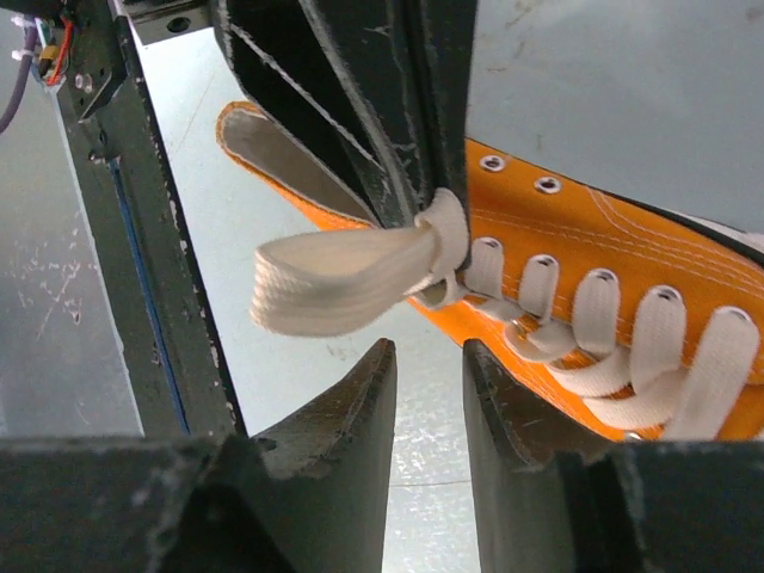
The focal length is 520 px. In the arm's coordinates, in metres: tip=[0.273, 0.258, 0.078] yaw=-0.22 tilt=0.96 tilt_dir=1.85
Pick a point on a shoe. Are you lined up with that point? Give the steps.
Shoe: at (672, 325)
Spot straight below the gripper: (529, 318)
Offset right in the image ≈ 0.061 m
Offset up in the image ≈ 0.010 m
Image right, in the arm's axes = (cos(yaw), sin(yaw)) = (cos(-0.22), sin(-0.22)) = (0.976, -0.218)
Image up, in the arm's axes = (-sin(yaw), cos(yaw)) = (0.218, 0.976)
Move = offset right * image right + offset up * image up = 0.061 * (0.976, -0.218) + 0.010 * (0.218, 0.976) = (0.062, -0.004) m
Target = tip + move = (0.273, 0.258) + (0.062, -0.004) = (0.335, 0.254) m
Length of the move = sqrt(0.062^2 + (-0.004)^2) = 0.062 m
Lined up (within 0.02 m)? 0.062 >= 0.02, so no
